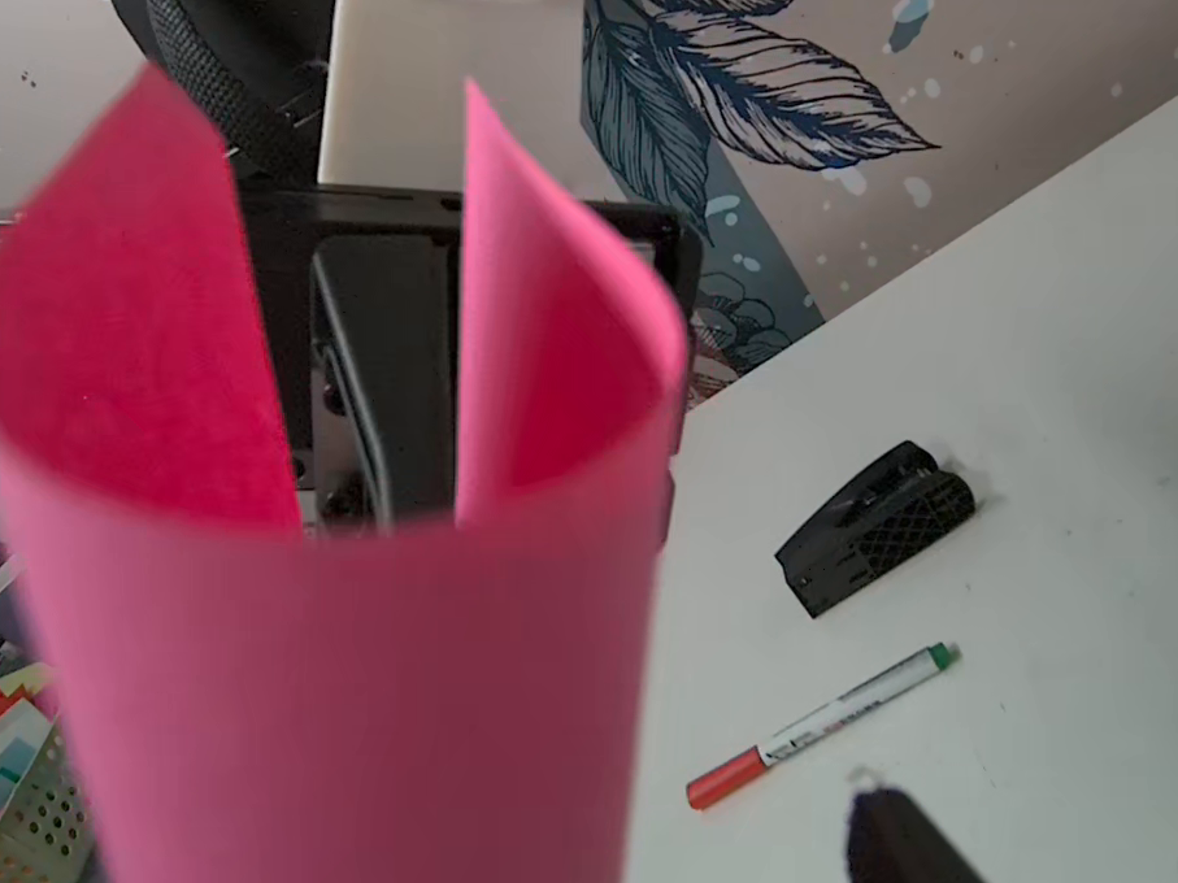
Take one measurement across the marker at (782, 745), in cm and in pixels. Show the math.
True size ≈ 14.4 cm
Edge pixels: (688, 800), (952, 648)
Size in pixels = √((952 - 688)² + (800 - 648)²) = 305 px
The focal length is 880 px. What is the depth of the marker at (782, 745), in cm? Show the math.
Depth = focal length · true size / size in pixels = 880 · 14.4 / 305 = 41.5 cm
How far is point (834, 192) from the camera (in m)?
0.722
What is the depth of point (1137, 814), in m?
0.323
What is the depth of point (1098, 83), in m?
0.695
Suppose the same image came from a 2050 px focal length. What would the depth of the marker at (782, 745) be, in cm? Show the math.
Depth = focal length · true size / size in pixels = 2050 · 14.4 / 305 = 96.8 cm
